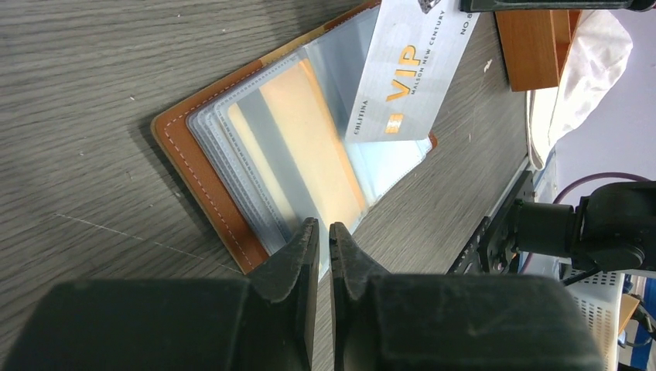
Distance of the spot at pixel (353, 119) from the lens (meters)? 0.161 meters
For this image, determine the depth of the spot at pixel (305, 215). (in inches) 5.9 inches
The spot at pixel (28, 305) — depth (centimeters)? 9.4 centimeters
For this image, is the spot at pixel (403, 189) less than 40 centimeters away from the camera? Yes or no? yes
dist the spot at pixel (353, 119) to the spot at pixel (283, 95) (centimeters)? 3.9 centimeters
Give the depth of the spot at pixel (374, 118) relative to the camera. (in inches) 6.5 inches
